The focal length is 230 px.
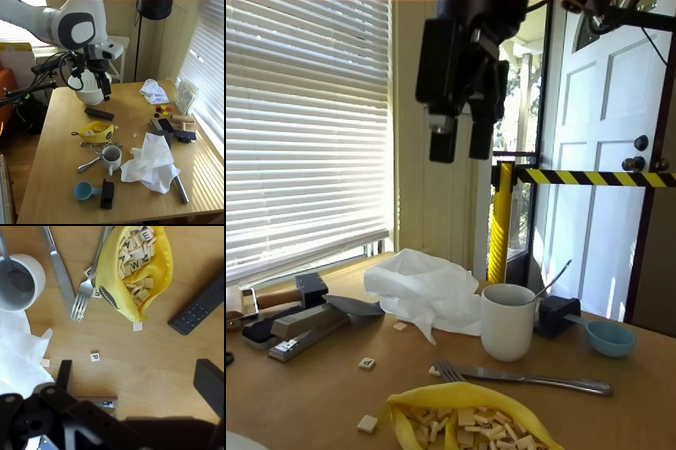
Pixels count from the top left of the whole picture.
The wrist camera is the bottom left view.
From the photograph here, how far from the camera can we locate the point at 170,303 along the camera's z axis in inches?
17.96

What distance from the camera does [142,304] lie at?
0.428 m

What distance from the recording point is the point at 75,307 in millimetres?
439

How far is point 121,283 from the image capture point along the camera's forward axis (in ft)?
1.282

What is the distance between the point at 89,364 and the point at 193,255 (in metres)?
0.293

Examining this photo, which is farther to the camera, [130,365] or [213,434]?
[130,365]

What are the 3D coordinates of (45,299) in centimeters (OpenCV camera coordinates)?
(-12.9, -7.6, 43.3)

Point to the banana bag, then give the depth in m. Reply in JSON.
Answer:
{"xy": [108, 272], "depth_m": 0.383}

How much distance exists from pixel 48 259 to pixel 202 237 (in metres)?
0.271

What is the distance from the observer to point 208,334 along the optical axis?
490 millimetres

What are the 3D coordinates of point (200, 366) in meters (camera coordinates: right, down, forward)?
(0.058, 0.019, 0.158)

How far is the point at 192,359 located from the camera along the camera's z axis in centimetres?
51.2

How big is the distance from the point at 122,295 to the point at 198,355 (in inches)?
9.03

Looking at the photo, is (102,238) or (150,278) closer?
(102,238)

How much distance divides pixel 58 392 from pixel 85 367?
394 mm

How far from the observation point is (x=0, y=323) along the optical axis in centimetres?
43.8

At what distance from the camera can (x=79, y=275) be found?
1.383ft

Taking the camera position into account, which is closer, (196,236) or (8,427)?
(8,427)
